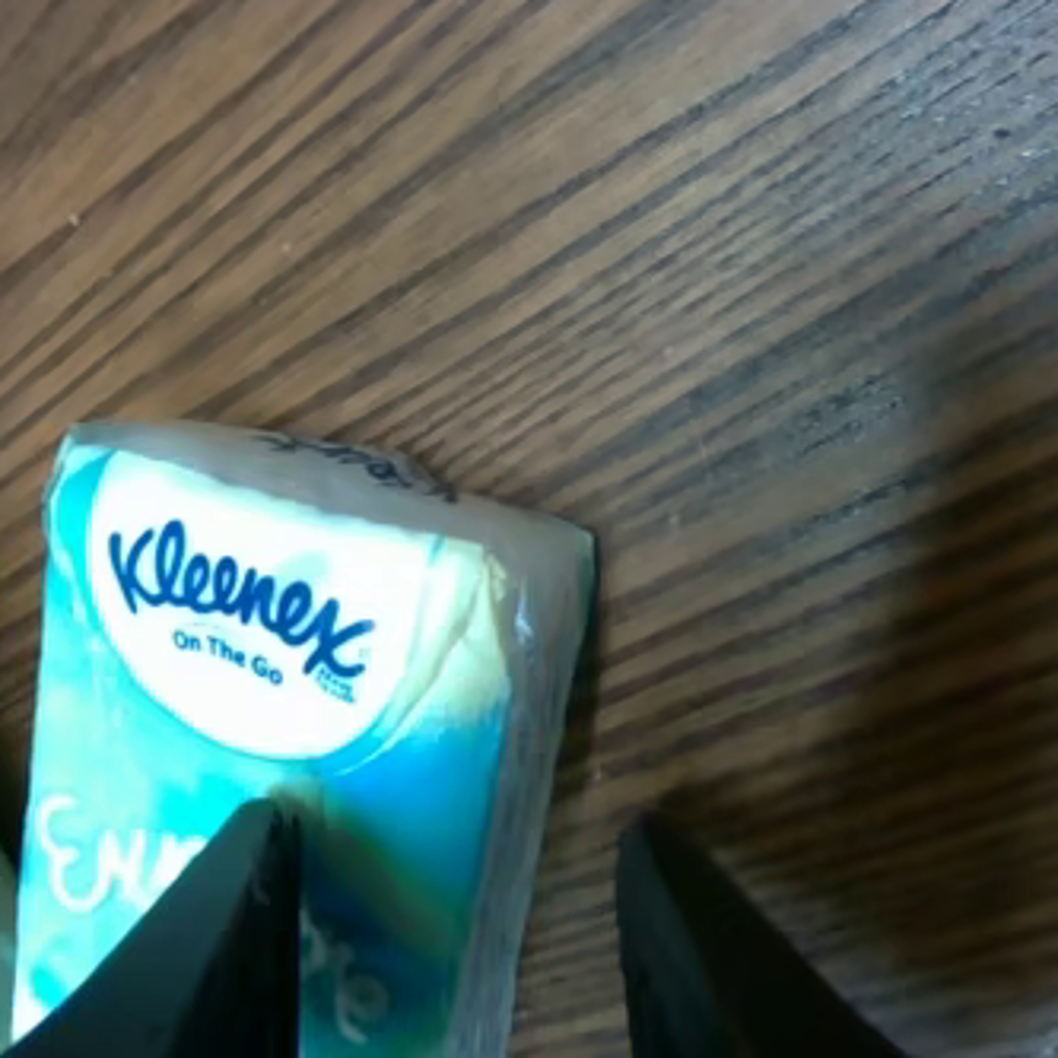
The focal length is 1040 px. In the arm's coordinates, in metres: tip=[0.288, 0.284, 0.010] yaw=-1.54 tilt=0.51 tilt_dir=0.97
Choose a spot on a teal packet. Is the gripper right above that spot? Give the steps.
Teal packet: at (312, 643)
Spot straight below the gripper: (487, 859)
Offset right in the picture ≈ -0.012 m
Offset up in the picture ≈ 0.021 m
Picture right, in the arm's axes = (cos(yaw), sin(yaw)) = (cos(-1.54), sin(-1.54)) = (0.031, -1.000)
Picture up, in the arm's axes = (-sin(yaw), cos(yaw)) = (1.000, 0.031)
Move = offset right × picture right + offset up × picture up = -0.012 × (0.031, -1.000) + 0.021 × (1.000, 0.031) = (0.021, 0.013) m
Target = tip + move = (0.288, 0.284) + (0.021, 0.013) = (0.309, 0.297) m
Length of the move = √(0.021² + 0.013²) = 0.025 m
Lined up (within 0.02 m)? 0.025 ≥ 0.02, so no
